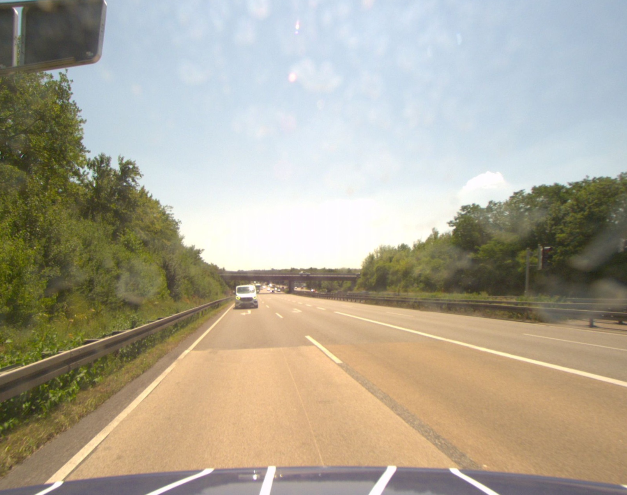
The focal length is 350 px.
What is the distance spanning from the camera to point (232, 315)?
22273 mm

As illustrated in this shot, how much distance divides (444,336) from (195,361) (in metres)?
8.44

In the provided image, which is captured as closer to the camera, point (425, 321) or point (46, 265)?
point (46, 265)

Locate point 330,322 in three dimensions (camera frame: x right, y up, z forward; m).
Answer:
(0.66, -3.65, 16.85)

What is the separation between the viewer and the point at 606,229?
45423mm

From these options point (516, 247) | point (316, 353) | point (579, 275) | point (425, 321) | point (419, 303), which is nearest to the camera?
point (316, 353)

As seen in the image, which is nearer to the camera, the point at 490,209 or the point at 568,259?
the point at 568,259

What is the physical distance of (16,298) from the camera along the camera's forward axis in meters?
8.56

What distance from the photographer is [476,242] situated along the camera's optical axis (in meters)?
67.1

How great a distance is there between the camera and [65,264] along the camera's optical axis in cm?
1137

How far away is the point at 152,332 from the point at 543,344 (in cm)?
1102

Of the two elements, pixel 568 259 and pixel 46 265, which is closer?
pixel 46 265

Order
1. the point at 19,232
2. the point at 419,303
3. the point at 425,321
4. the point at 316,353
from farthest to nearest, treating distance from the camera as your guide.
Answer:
the point at 419,303, the point at 425,321, the point at 19,232, the point at 316,353

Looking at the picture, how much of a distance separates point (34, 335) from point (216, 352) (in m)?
5.16

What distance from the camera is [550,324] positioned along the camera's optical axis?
17.0 m

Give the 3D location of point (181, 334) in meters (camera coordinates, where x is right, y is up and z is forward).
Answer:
(-4.96, -3.22, 12.35)

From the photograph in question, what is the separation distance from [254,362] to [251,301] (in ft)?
70.6

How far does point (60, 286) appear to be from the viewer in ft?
36.7

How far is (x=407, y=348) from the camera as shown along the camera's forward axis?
367 inches

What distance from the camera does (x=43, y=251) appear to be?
1086 centimetres

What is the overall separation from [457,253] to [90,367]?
68422mm

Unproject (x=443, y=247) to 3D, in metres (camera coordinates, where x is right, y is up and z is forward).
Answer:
(25.55, -0.51, 76.50)

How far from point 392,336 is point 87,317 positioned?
427 inches
